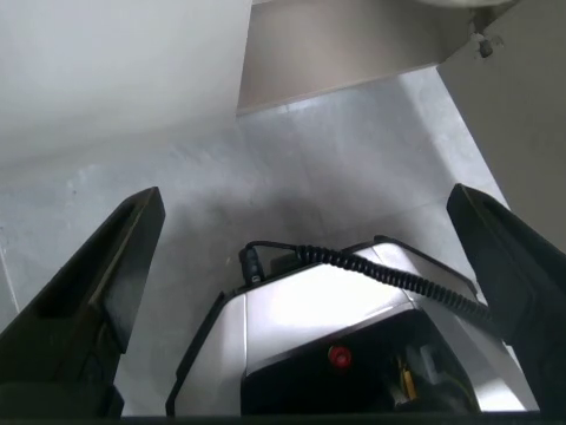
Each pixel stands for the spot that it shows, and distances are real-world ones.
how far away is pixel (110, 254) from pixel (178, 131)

About 18.0 in.

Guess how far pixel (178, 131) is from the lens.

About 20.9 in.

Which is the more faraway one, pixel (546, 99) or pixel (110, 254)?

Pixel (546, 99).

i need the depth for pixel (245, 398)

About 17.9 in.

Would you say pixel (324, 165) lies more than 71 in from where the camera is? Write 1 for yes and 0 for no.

0

